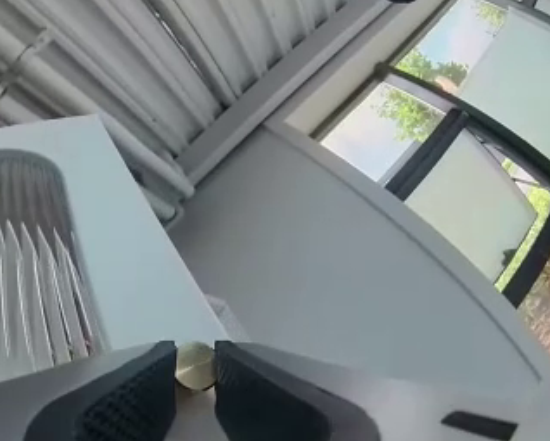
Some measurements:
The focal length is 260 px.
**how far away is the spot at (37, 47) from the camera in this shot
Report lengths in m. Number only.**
0.486

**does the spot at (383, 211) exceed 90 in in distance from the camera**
No.

